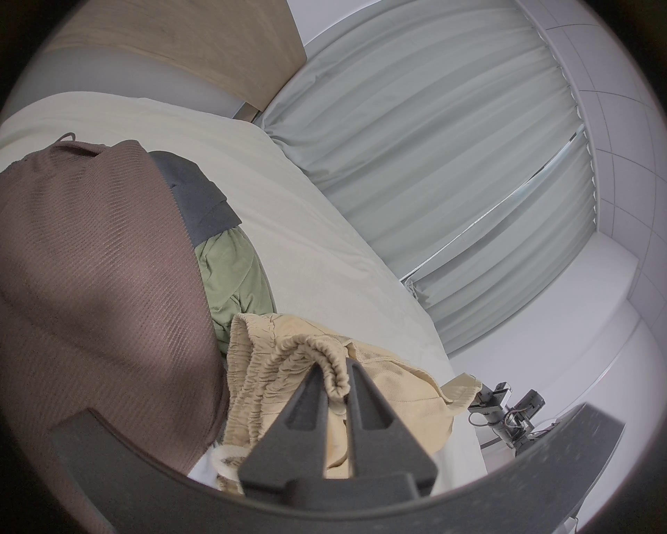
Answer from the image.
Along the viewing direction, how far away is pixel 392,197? Somewhere near 1025mm.
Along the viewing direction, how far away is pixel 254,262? Somewhere near 197mm.
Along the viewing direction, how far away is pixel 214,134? Somewhere near 358mm.
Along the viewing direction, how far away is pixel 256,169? Somewhere near 440mm.
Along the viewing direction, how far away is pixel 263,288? Somewhere near 191mm.
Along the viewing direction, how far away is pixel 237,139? Somewhere near 458mm.
